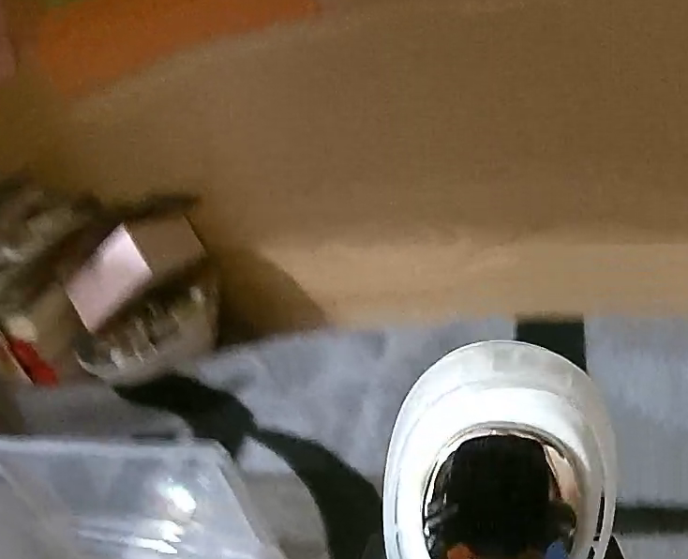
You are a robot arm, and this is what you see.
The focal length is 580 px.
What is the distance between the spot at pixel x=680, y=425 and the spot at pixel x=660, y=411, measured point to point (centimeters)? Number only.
1.3

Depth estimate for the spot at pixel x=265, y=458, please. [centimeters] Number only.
30.0

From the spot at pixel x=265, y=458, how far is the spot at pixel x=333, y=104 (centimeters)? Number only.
20.9

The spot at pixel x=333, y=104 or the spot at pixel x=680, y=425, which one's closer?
spot at pixel x=680, y=425

